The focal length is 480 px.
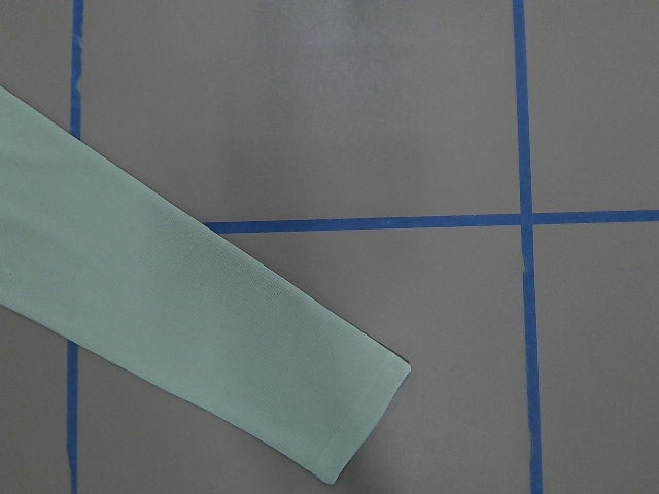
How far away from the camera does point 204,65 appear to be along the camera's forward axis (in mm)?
431

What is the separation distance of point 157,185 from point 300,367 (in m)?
0.207

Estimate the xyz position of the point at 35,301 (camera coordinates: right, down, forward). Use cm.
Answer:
(-26.6, 5.0, 42.7)

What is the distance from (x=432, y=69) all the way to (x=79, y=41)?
12.75 inches

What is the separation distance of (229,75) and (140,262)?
0.186m

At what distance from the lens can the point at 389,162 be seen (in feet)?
1.378

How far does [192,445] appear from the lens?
416 millimetres

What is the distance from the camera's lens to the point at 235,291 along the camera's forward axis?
421mm

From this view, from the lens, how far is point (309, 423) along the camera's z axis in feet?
1.354

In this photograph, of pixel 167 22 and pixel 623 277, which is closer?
pixel 623 277

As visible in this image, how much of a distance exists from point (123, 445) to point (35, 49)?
36.9cm

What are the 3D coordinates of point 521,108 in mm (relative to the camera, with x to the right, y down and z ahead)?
(167, -120, 417)

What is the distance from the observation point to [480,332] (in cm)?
41.0

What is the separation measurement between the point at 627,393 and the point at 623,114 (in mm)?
240

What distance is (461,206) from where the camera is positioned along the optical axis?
1.363 ft

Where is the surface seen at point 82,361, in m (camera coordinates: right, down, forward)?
(-0.221, 0.104, 0.424)

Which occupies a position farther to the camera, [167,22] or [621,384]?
[167,22]

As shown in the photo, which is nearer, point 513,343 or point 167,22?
point 513,343

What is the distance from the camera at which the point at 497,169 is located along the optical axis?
1.364ft

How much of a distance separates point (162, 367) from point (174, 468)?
88 millimetres

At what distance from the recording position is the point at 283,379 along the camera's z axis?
415 millimetres
